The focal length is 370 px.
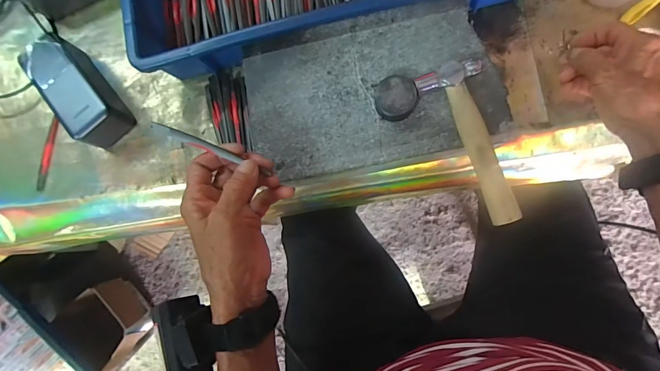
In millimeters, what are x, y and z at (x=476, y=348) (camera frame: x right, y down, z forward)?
(129, 144, 329)

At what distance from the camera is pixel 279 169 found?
36.4 centimetres

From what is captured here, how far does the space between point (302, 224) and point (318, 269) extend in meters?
0.061

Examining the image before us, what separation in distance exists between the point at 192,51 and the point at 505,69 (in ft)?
1.072

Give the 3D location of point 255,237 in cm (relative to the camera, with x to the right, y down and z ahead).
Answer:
(-5.9, 4.1, 29.8)

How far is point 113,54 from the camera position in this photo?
464 millimetres

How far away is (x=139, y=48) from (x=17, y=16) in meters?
0.229

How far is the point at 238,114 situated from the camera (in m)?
0.425

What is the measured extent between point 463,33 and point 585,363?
31.3 cm

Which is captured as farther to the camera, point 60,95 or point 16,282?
point 16,282

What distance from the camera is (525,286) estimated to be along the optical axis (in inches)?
16.56

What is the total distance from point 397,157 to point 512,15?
21.3 cm

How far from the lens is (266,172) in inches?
12.06

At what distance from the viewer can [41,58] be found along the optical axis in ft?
1.365

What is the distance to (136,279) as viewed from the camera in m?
0.982

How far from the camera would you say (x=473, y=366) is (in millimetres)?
308

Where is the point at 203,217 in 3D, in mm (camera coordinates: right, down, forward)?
(-92, 24, 274)

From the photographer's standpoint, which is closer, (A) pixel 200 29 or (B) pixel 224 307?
(B) pixel 224 307

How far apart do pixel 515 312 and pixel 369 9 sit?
36.3cm

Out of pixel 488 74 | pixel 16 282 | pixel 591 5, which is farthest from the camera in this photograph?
pixel 16 282

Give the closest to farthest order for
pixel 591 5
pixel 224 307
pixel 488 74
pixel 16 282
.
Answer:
pixel 224 307 < pixel 488 74 < pixel 591 5 < pixel 16 282

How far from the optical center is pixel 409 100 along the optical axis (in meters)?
0.335

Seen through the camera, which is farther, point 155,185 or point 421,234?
point 421,234
